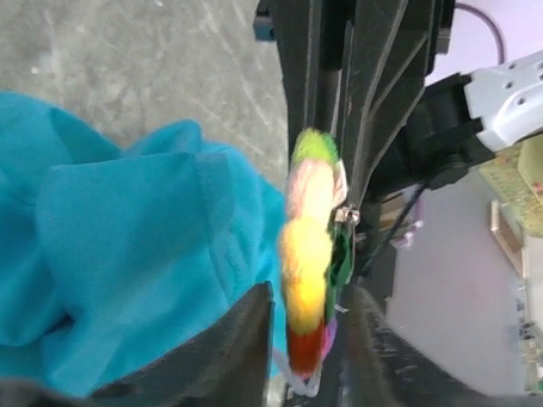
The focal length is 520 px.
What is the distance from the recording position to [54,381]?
222 mm

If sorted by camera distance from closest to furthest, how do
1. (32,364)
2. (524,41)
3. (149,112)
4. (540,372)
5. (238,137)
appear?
(32,364)
(149,112)
(238,137)
(524,41)
(540,372)

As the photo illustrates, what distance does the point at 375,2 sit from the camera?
150 mm

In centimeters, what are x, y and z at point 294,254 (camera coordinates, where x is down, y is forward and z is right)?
(1.3, 12.8, 0.6)

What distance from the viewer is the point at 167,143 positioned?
26.5 centimetres

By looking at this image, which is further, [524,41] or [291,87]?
[524,41]

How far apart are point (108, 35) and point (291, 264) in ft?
0.99

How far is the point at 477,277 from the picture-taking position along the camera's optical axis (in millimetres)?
733

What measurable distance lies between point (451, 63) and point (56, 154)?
0.63 meters

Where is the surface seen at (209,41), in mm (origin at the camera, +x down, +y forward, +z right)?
(-136, 453, -50)

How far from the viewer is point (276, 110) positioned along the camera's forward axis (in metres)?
0.49

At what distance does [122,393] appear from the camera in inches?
2.86

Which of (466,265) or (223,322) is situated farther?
(466,265)

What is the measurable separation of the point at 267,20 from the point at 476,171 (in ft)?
2.44

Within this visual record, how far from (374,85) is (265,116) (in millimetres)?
326

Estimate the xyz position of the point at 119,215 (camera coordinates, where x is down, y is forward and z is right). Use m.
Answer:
(0.005, 0.208, -0.058)

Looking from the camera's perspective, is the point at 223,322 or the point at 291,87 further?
the point at 291,87

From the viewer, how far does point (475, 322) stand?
26.68 inches

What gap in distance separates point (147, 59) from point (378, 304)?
1.012 ft

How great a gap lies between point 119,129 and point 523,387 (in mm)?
701

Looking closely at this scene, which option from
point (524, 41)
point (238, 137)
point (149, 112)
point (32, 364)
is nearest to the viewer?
point (32, 364)

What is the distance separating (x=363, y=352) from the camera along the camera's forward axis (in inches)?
3.56

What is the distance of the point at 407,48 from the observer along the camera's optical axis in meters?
0.18
